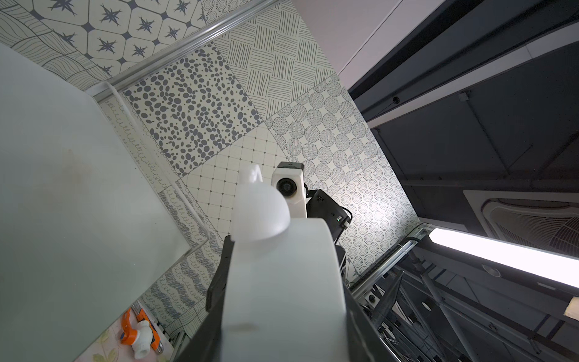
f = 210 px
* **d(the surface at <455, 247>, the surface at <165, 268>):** 83.2 centimeters
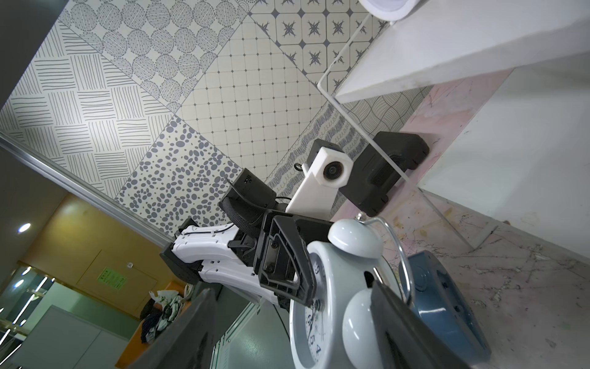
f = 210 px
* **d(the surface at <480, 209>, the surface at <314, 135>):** 54.1 centimeters
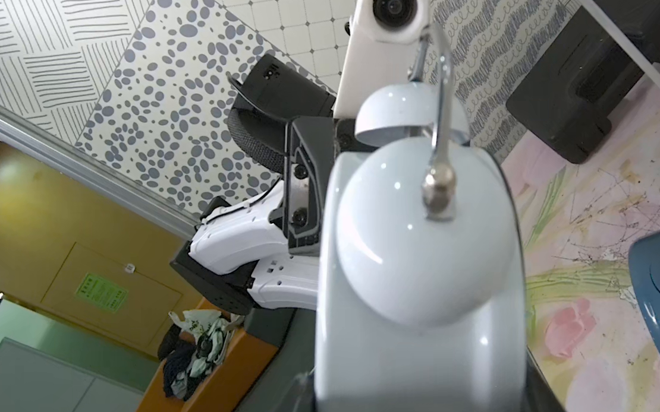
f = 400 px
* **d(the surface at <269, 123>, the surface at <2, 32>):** 60.0 centimeters
